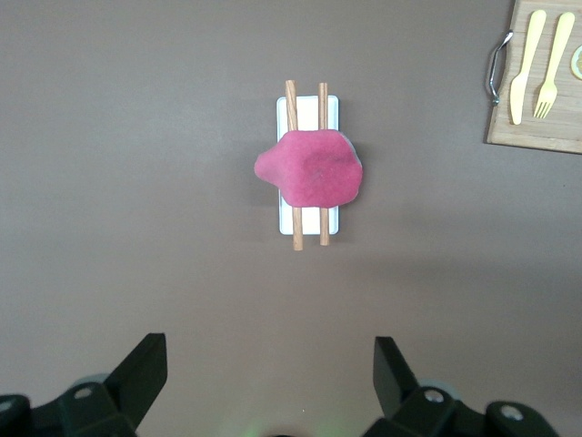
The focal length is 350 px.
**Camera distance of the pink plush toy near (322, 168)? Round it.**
About 0.52m.

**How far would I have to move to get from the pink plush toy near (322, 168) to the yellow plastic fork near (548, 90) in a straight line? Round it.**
About 0.40m.

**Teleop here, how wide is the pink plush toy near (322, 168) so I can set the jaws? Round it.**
About 0.11m.

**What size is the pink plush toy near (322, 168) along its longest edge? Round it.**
About 0.17m.

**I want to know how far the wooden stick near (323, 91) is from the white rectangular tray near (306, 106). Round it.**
About 0.10m.

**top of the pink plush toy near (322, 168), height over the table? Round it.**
About 0.14m.

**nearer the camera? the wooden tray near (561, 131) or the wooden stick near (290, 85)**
The wooden stick.

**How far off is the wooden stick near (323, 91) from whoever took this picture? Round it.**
About 0.51m.

